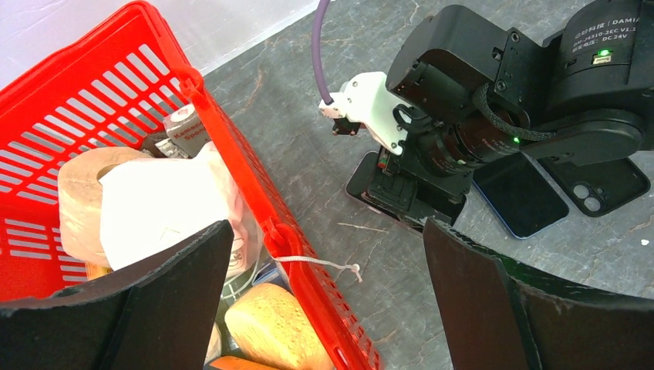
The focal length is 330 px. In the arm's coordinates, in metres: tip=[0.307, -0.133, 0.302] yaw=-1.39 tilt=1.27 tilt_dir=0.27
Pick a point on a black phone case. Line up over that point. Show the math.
Black phone case: pixel (614, 180)
Where the gripper would land: (394, 285)
Error right in the picture ≈ 0.259 m
Error up in the picture ≈ 0.107 m
Picture right, in the arm's axes = (cos(yaw), sin(yaw)) = (cos(-1.39), sin(-1.39)) = (0.180, -0.984)
Picture up, in the arm's axes = (-sin(yaw), cos(yaw)) = (0.984, 0.180)
Move = error right * picture right + error up * picture up = 0.259 * (0.180, -0.984) + 0.107 * (0.984, 0.180) = (0.152, -0.236) m
New position = tip + move = (0.307, -0.133) + (0.152, -0.236) = (0.459, -0.369) m
Distance to move = sqrt(0.152^2 + (-0.236)^2) = 0.281 m
Already lined up (within 0.02 m)? 0.281 >= 0.02, so no
